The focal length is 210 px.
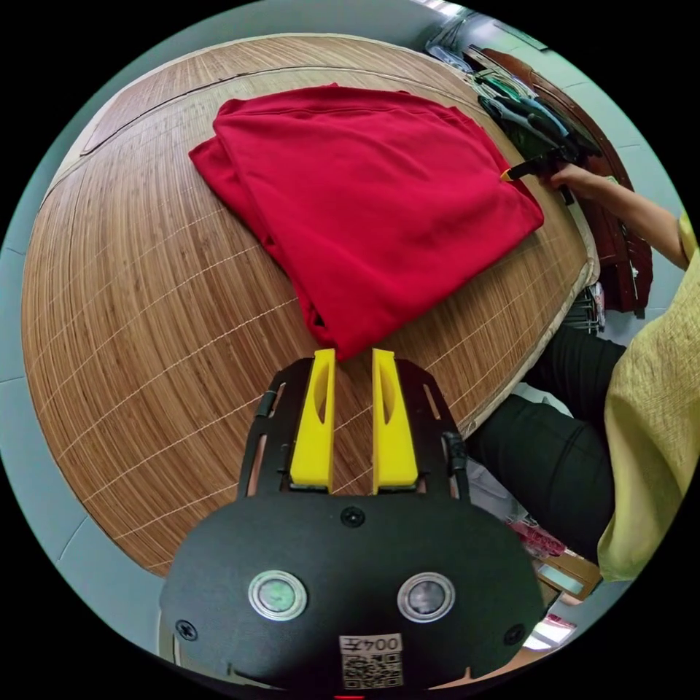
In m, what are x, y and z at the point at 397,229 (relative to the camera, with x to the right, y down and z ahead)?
(0.045, -0.126, 0.178)

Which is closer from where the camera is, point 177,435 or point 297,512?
point 297,512

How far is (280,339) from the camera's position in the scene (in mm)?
184

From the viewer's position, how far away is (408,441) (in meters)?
0.074

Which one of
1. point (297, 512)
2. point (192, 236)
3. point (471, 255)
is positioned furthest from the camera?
point (471, 255)

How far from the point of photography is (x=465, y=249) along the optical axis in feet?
0.675

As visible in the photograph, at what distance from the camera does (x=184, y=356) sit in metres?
0.155

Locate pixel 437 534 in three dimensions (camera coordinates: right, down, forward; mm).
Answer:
(23, 48, 40)

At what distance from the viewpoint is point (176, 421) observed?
0.500 ft

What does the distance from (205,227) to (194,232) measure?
12 mm

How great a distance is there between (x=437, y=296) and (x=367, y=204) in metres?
0.115

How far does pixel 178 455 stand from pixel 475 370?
372 mm

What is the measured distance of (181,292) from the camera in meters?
0.150

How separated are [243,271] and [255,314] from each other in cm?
4.4

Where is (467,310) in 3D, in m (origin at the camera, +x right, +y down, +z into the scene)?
(0.153, -0.062, 0.245)

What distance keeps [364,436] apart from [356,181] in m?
0.266

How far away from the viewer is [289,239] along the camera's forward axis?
0.150 meters

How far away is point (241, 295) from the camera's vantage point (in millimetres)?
170

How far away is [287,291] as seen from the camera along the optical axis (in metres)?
0.183

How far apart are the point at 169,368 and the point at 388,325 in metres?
0.209

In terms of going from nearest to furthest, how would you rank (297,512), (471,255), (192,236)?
(297,512) → (192,236) → (471,255)

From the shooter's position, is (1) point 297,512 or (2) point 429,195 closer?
(1) point 297,512
